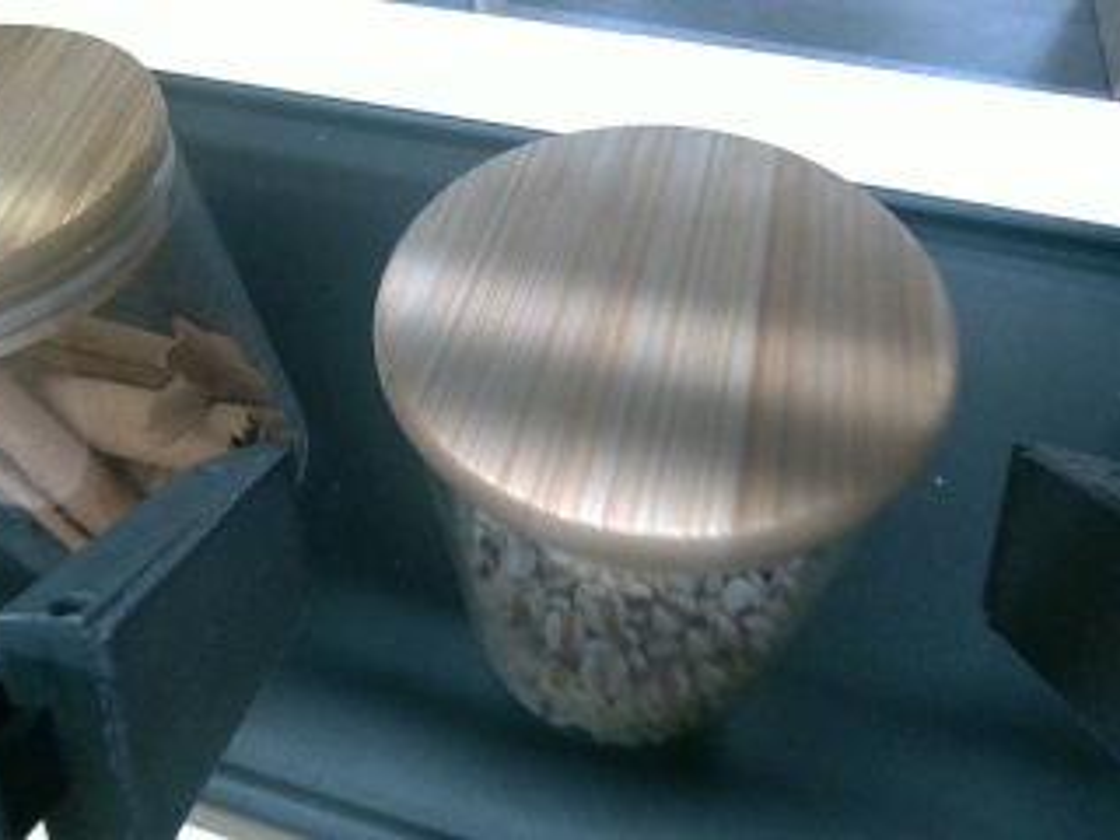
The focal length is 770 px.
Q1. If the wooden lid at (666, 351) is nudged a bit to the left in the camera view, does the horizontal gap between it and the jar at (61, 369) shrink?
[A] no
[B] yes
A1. [B] yes

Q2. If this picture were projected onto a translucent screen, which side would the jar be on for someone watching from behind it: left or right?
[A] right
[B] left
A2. [A] right

